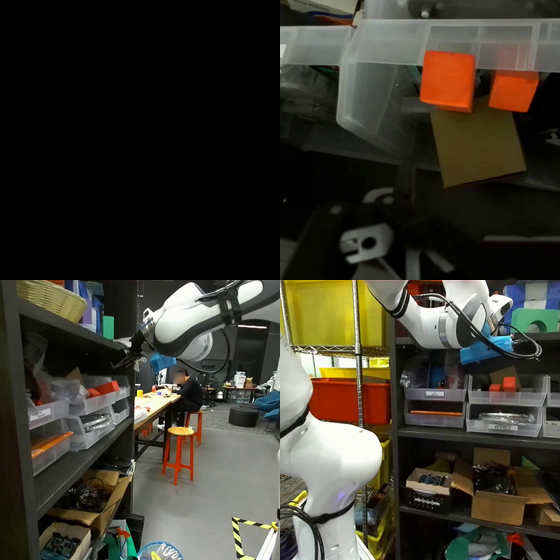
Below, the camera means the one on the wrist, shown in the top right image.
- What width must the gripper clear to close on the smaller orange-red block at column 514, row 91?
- Approx. 3.7 cm
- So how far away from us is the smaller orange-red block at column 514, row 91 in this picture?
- Approx. 25.2 cm
